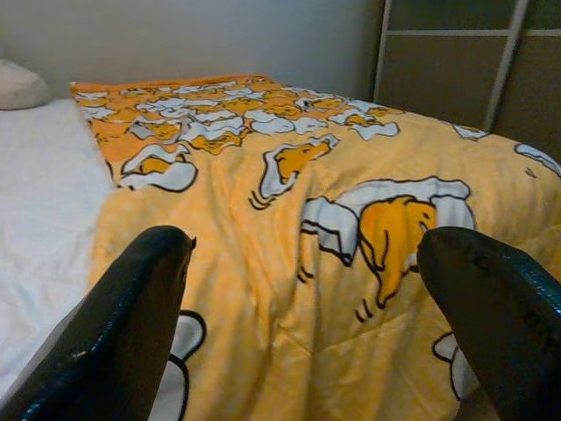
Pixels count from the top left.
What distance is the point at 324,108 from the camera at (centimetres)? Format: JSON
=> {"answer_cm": 100.7}
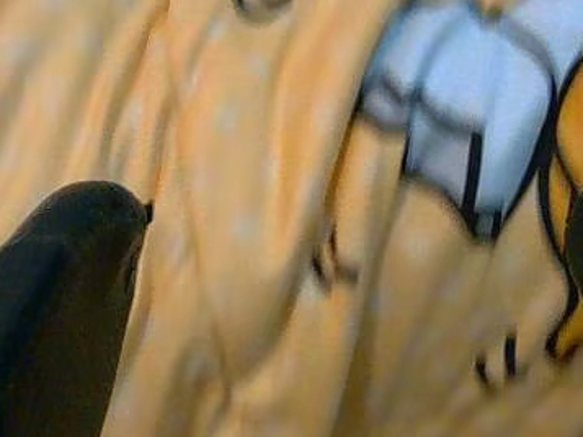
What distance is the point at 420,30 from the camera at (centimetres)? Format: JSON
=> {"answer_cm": 28.2}
